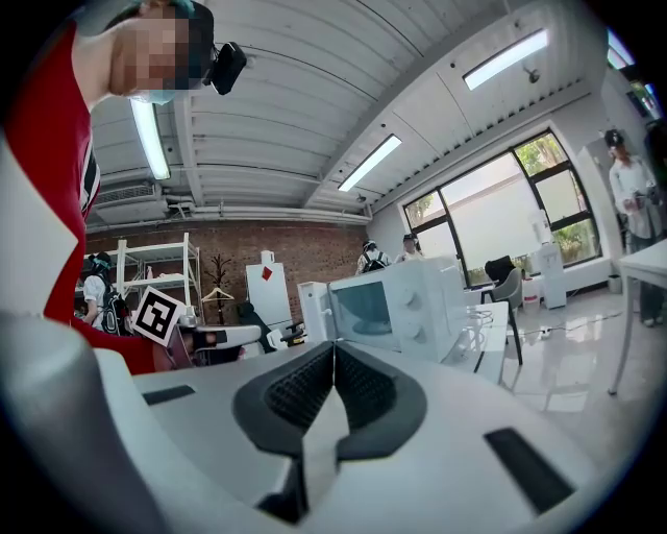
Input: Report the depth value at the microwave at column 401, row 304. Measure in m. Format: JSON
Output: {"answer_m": 0.31}
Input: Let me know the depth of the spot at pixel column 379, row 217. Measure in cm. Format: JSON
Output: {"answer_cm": 347}
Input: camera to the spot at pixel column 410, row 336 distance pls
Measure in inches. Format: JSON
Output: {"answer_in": 12}
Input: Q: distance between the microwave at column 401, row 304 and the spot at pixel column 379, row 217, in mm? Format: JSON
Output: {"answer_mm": 3487}
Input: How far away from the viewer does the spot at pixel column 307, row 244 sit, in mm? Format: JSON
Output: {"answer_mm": 2941}
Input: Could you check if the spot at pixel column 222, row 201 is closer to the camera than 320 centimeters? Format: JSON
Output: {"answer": true}
